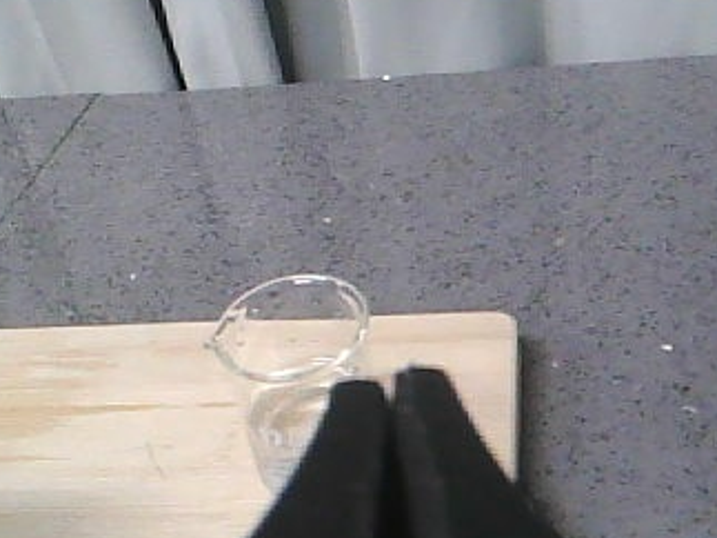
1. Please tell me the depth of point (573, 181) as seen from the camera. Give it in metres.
0.52
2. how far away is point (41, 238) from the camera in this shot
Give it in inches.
22
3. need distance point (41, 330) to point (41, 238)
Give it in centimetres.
10
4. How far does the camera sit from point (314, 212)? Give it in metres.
0.54
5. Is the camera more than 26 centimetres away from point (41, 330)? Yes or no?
Yes.
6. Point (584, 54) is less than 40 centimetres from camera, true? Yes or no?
No.
